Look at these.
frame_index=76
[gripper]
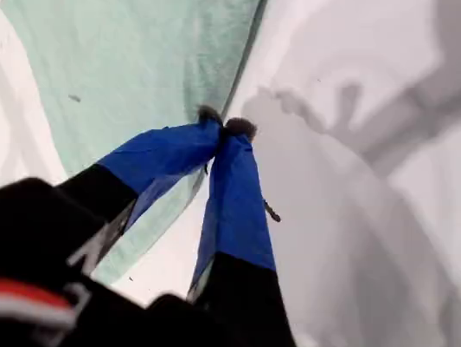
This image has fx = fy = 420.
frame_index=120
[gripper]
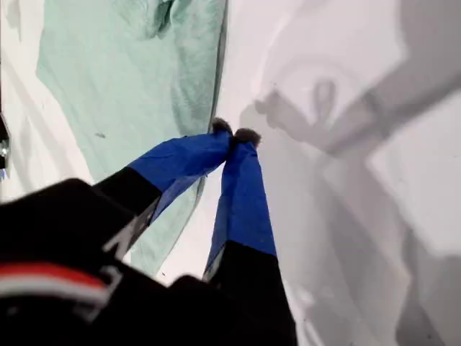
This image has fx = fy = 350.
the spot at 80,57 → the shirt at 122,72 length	7.2 centimeters
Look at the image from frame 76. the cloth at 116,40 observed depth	25.8 centimeters
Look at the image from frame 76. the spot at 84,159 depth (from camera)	30.5 centimeters
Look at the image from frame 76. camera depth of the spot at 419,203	15.2 centimeters
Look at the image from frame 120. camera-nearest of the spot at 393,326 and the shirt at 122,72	the spot at 393,326
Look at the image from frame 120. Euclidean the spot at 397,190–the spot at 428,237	2.1 centimeters
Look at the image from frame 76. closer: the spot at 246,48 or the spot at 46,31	the spot at 246,48
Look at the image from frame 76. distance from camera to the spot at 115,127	27.2 centimeters
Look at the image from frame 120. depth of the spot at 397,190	14.3 centimeters
